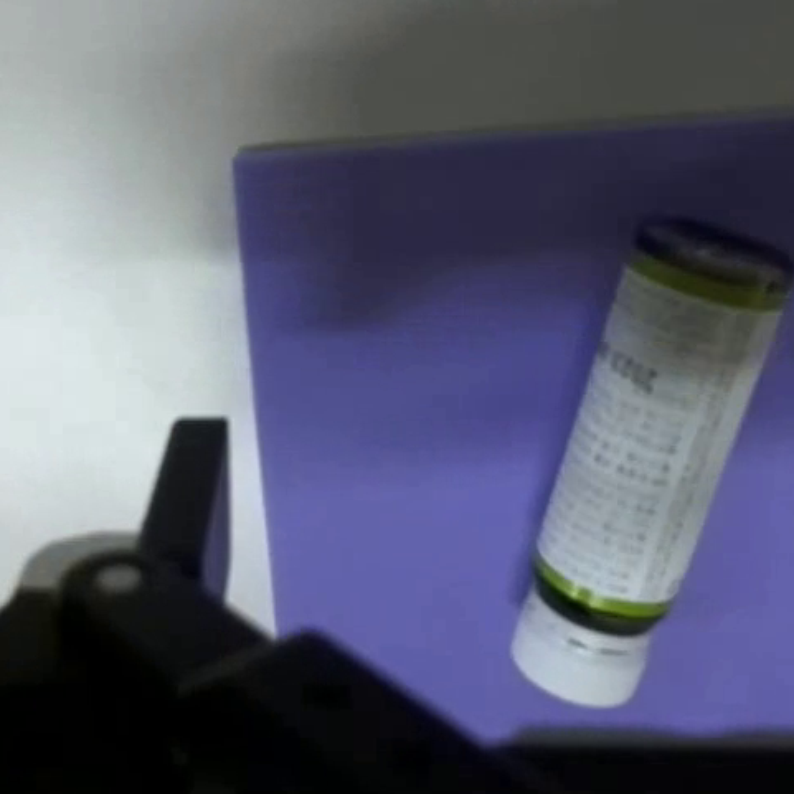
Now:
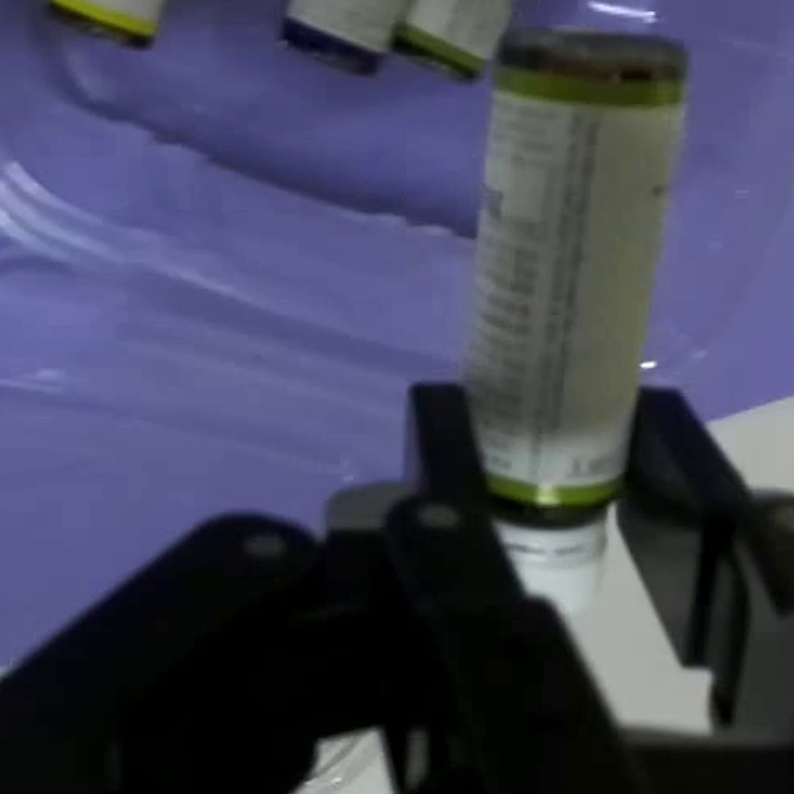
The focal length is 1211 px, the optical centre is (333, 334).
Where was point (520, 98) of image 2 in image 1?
out of view
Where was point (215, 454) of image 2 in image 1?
out of view
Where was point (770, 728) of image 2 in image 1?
on the gripper
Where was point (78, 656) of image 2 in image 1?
on the gripper
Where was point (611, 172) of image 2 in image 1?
out of view
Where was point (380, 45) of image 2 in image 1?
out of view
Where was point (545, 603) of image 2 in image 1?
on the gripper
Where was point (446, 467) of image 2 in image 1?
on the gripper
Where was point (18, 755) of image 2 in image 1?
on the gripper
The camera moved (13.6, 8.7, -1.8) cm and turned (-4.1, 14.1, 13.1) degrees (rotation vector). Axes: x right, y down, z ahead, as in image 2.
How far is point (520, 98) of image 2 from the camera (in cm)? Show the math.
Same point in image 1: out of view, so can't triangulate
Estimated depth ≈ 14.7 cm
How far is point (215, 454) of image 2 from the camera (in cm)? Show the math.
Same point in image 1: out of view, so can't triangulate
Estimated depth ≈ 31.8 cm
